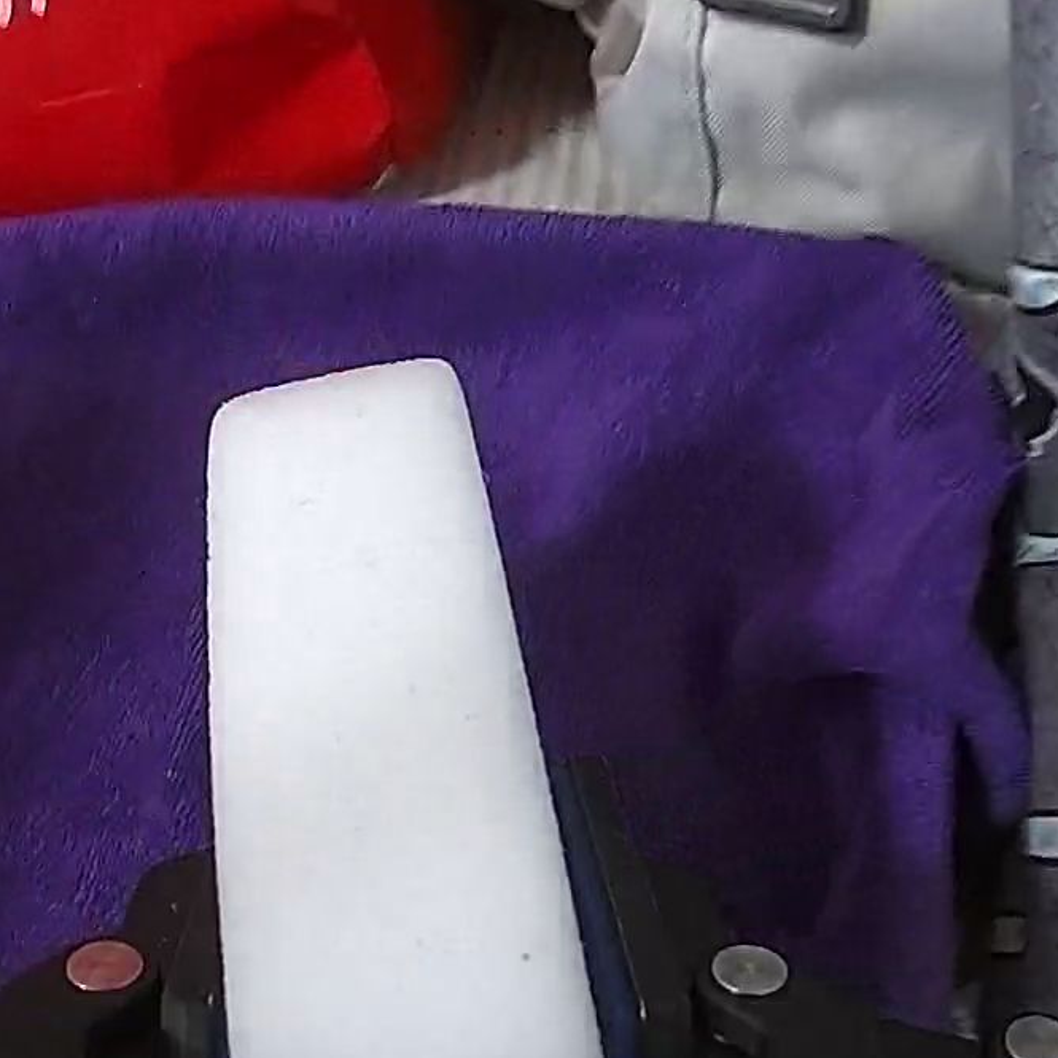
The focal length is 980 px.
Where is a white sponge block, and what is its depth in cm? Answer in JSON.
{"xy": [401, 949], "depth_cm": 7.7}
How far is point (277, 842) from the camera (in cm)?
8.4
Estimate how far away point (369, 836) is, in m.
0.083
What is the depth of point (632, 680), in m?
0.152
